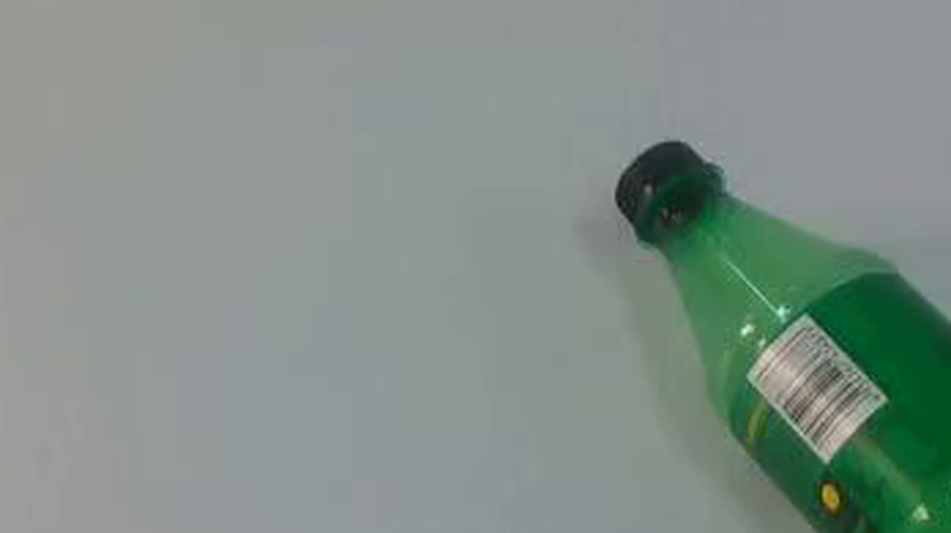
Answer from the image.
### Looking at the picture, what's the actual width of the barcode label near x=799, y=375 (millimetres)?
21 mm

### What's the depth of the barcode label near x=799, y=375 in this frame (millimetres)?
418 mm

